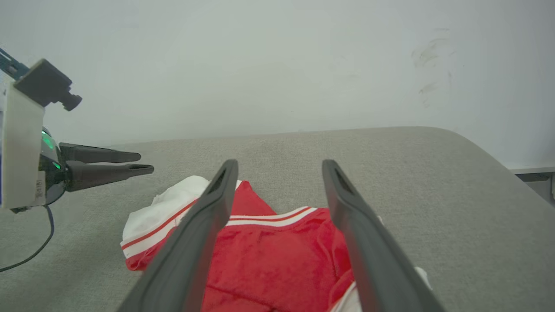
> what depth is pixel (x=408, y=163) at
(1) 33.4 cm
(2) 20.1 cm
(3) 55.4 cm
1
> checking depth order, pixel (x=261, y=293) or pixel (x=459, y=41) nearer the camera?
(1) pixel (x=459, y=41)
(2) pixel (x=261, y=293)
2
> Estimate the distance between the camera and pixel (x=394, y=258).
(1) 3.0 cm
(2) 6.1 cm
2
